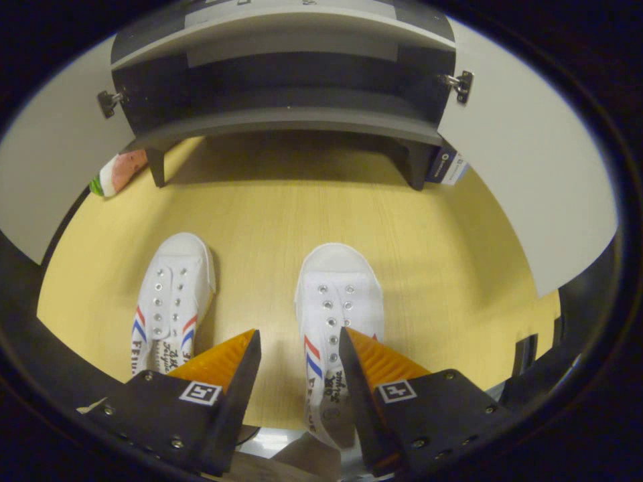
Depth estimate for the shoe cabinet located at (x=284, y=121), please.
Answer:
About 21.8 cm
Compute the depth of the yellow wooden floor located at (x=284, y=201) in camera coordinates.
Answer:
About 29.8 cm
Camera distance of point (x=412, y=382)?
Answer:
About 6.7 cm
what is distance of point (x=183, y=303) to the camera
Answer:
About 16.1 cm
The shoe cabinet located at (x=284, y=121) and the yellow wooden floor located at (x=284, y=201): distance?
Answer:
About 12.7 cm
